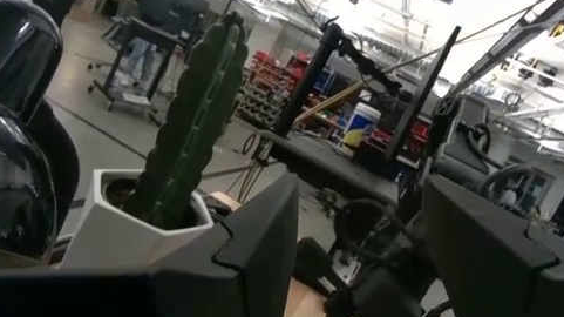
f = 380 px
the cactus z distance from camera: 39.5 cm
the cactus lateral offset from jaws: 14.3 cm to the left
